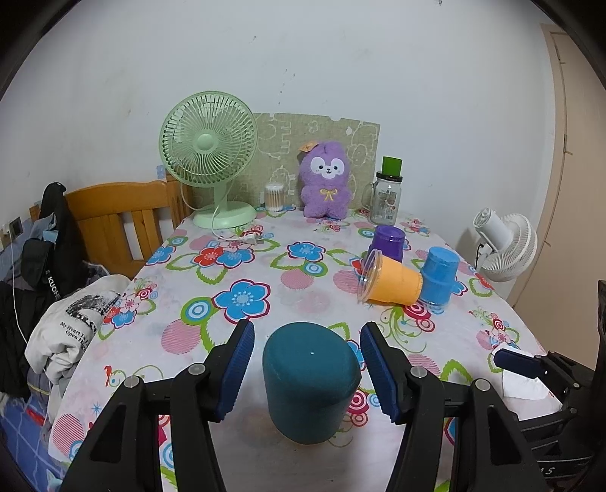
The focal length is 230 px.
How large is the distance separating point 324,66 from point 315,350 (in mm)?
713

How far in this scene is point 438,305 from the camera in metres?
0.319

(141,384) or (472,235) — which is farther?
(472,235)

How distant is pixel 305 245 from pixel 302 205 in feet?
0.890

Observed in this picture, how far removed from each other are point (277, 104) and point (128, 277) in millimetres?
806

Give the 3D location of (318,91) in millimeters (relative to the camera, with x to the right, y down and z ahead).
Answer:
(37, -491, 530)

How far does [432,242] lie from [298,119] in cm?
50.3

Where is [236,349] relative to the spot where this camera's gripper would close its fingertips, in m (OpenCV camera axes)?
(-0.029, 0.002, -0.039)

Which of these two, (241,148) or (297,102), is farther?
(297,102)

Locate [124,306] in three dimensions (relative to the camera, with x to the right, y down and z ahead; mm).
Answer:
(-284, 67, 281)

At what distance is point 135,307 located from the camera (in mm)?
284

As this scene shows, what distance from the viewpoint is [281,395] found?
0.390 ft

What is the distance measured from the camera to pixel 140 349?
0.737 feet

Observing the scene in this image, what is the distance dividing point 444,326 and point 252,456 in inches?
11.72

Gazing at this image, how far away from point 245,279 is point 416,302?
10.81 inches

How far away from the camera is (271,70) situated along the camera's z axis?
48.0 centimetres

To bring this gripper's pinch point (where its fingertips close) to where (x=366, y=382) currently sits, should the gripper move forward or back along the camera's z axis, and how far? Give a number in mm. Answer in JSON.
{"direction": "forward", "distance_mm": 90}

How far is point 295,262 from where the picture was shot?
424mm

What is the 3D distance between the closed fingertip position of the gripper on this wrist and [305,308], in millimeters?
192

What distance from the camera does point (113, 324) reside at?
0.247 metres

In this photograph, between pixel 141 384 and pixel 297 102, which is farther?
pixel 297 102

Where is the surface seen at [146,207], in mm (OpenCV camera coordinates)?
(-512, -181, 607)

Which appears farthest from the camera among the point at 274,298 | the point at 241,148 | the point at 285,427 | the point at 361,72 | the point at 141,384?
the point at 361,72

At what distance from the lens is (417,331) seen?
0.930ft

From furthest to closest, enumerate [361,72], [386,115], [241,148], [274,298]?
[386,115] > [361,72] > [241,148] > [274,298]

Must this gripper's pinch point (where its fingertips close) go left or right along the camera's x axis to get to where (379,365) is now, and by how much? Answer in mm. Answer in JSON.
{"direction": "right", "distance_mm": 31}

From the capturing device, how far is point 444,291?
0.306 m
